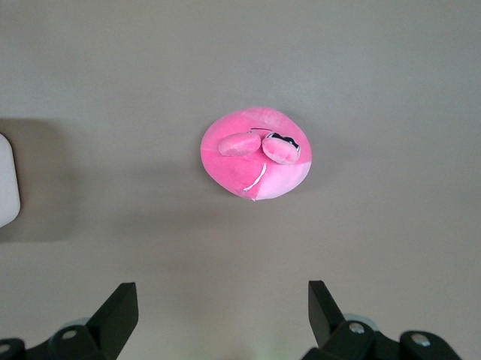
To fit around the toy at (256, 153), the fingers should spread 16.7 centimetres.
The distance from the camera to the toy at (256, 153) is 42.4 centimetres.
